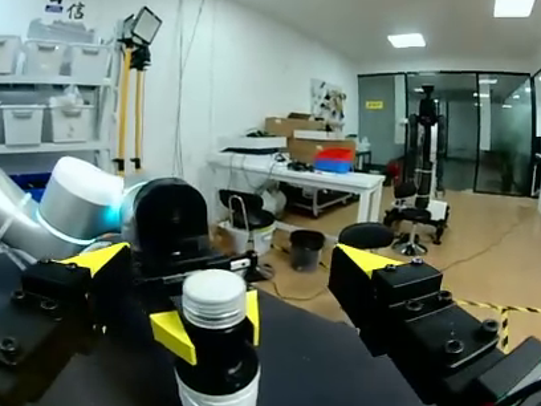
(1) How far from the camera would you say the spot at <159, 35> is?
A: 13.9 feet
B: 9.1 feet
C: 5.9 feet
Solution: C
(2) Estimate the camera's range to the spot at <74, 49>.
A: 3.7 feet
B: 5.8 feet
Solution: A
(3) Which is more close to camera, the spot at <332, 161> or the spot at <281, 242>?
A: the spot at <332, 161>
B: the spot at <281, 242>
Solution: A
